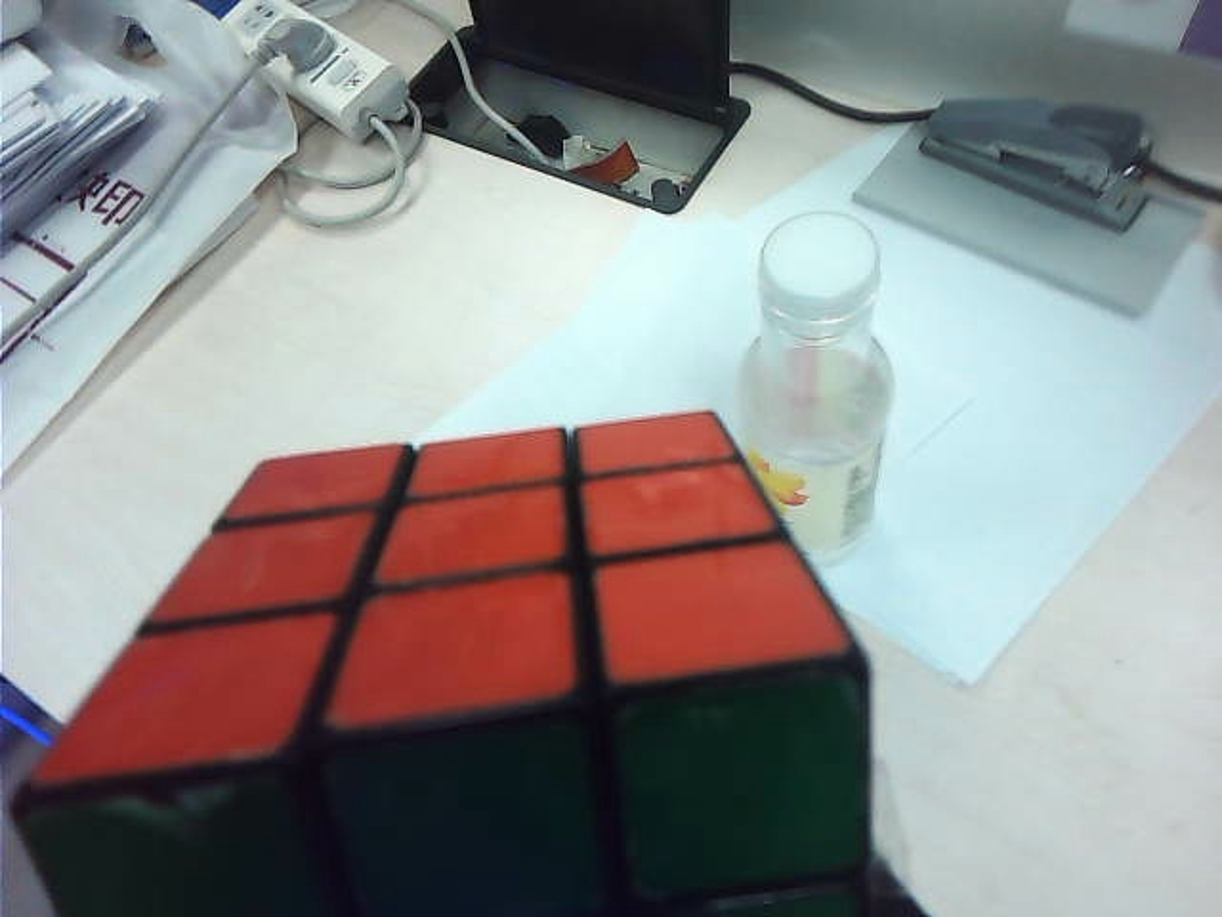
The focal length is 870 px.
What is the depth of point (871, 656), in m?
0.42
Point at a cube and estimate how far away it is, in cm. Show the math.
Position in the image: (493, 593)
Edge pixels: (113, 664), (865, 664)
Size in pixels = 865 - 113 = 752 px
Actual size ≈ 6.1 cm
Distance = focal length × actual size / size in pixels = 870 × 6.1 / 752 = 7.1 cm
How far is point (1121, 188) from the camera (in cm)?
51.6
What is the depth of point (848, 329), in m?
0.30
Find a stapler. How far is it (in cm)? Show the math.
Position in the image: (1043, 136)
Edge pixels: (941, 104), (1139, 178)
Size in pixels = √((1139 - 941)² + (178 - 104)²) = 211 px
Actual size ≈ 12.5 cm
Distance = focal length × actual size / size in pixels = 870 × 12.5 / 211 = 51.5 cm
